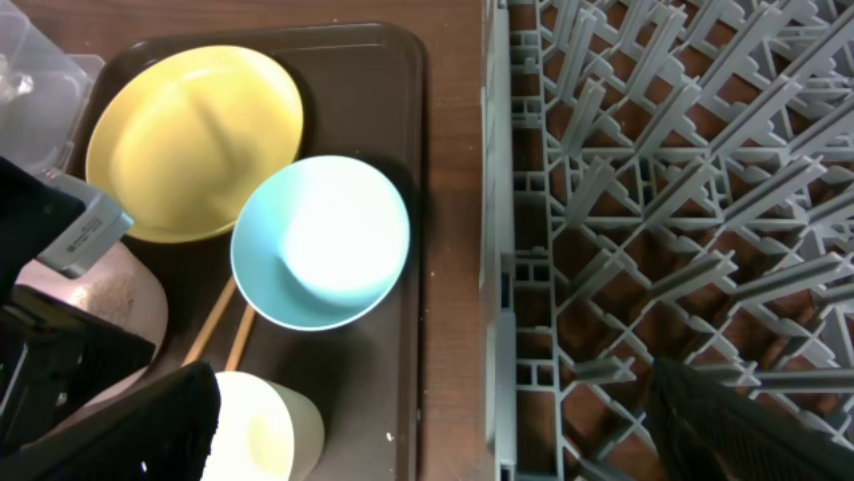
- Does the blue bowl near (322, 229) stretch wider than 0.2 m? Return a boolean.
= false
